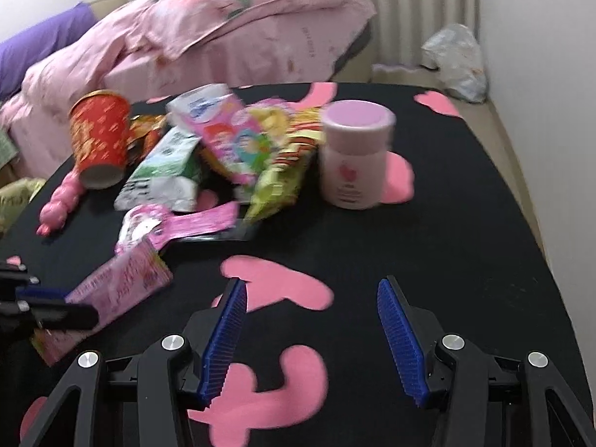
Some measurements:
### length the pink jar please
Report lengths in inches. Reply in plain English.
The real-world length of the pink jar comes to approximately 3.1 inches.

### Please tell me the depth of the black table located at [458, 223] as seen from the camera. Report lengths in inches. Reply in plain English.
The black table sits 8.0 inches from the camera.

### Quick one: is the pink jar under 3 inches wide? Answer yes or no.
yes

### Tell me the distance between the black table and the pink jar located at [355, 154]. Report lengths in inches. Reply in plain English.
Straight-line distance, the black table to the pink jar: 3.6 inches.

